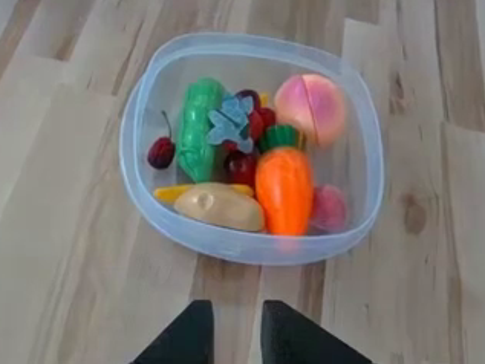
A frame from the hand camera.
Measure the orange carrot near (x=283, y=176) to the green pepper near (x=205, y=91), straight line. (Unit: centimeters) Number only.
Answer: 8.8
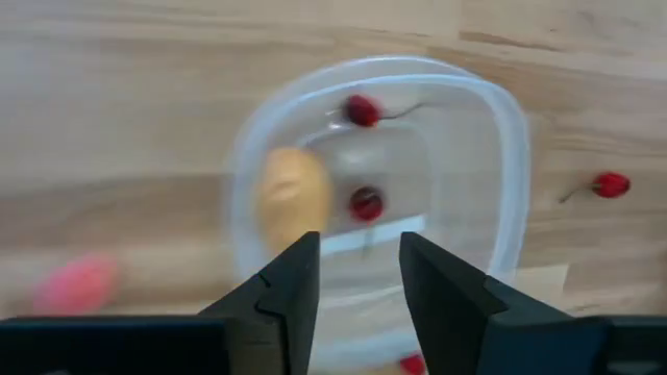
Measure the tan potato near (x=295, y=185) to the small red cherry near (x=360, y=107), straight line. (Unit: centimeters) Number only.
Answer: 7.0
